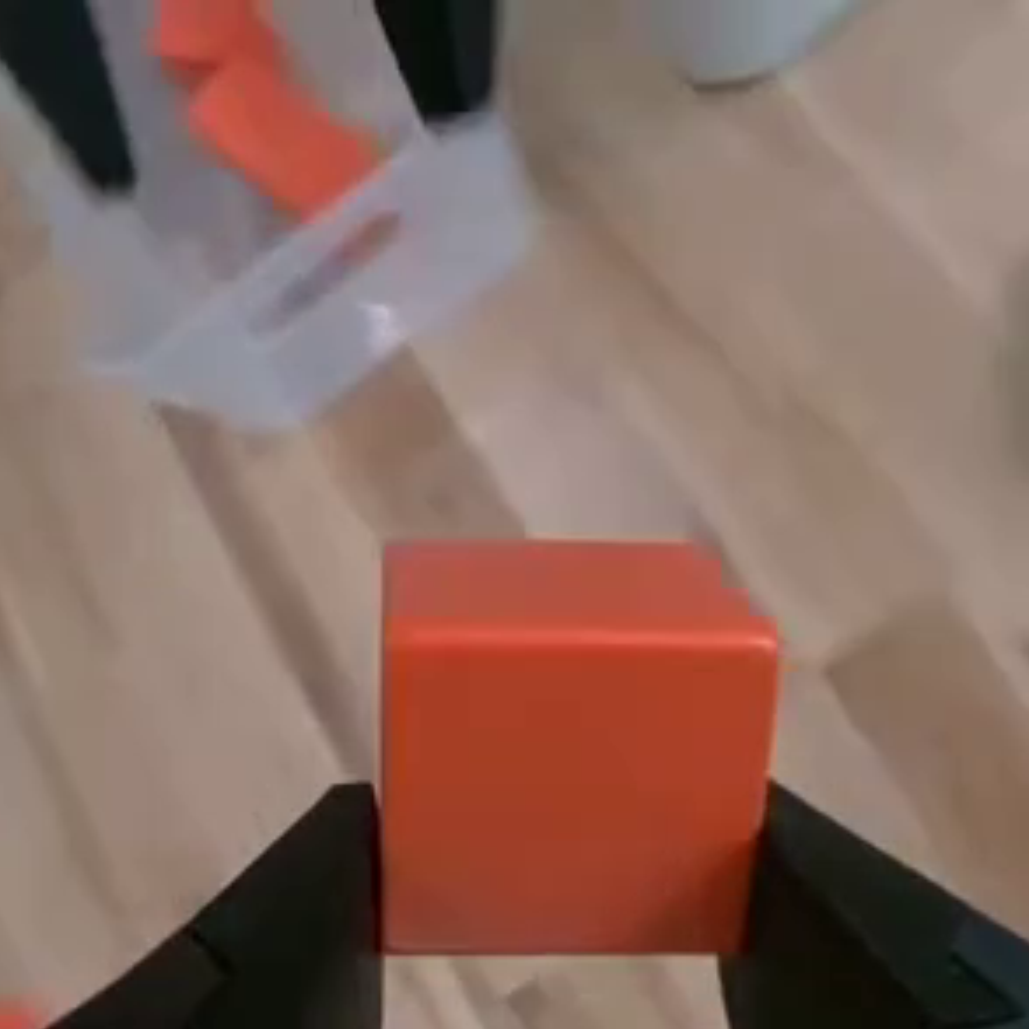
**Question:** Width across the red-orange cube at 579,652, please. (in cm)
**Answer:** 2.9 centimetres

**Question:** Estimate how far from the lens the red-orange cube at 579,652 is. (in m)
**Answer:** 0.084 metres

